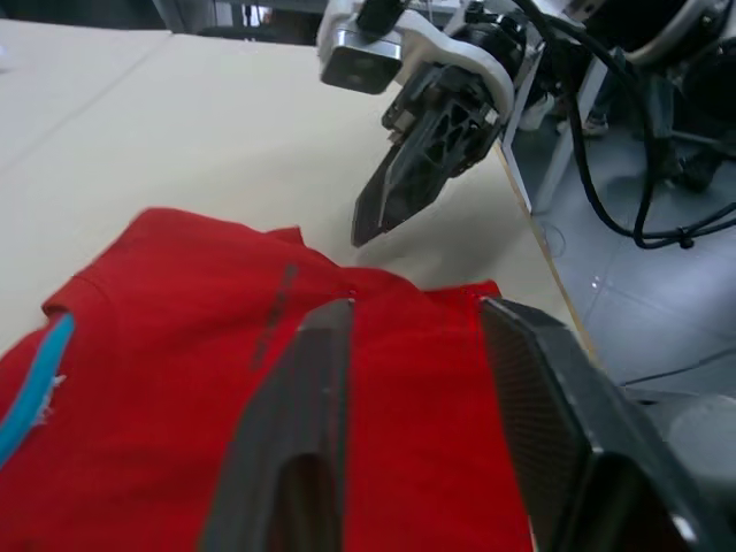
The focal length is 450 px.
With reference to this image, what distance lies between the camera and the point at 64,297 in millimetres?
238

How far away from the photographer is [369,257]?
282 mm

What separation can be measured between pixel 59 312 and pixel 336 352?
0.225 m

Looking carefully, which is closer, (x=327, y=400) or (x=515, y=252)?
(x=327, y=400)

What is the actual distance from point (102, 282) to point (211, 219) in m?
0.076

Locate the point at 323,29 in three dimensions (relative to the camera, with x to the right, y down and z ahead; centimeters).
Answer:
(-2.3, -13.0, 23.8)

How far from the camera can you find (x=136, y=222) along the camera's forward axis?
11.44 inches

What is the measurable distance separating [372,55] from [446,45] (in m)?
0.039

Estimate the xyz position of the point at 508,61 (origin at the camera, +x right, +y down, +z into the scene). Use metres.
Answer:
(0.078, -0.117, 0.246)

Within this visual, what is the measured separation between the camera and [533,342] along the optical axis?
0.072 meters

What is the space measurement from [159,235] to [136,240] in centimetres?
1.4

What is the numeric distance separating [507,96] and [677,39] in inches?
4.45

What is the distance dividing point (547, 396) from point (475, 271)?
225 millimetres

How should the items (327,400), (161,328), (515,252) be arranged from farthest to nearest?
(515,252) → (161,328) → (327,400)

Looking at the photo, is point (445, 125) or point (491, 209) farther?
point (491, 209)

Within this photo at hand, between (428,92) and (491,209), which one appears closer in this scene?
(428,92)

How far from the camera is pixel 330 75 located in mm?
245

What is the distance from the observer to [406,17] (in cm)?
23.3

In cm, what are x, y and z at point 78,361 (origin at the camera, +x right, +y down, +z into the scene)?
(-13.5, 4.1, 21.0)

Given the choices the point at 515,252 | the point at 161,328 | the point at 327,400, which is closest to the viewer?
the point at 327,400

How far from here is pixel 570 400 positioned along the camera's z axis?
6.1 cm

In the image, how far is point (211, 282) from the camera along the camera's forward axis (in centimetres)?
24.8

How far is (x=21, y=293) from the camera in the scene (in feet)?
0.790
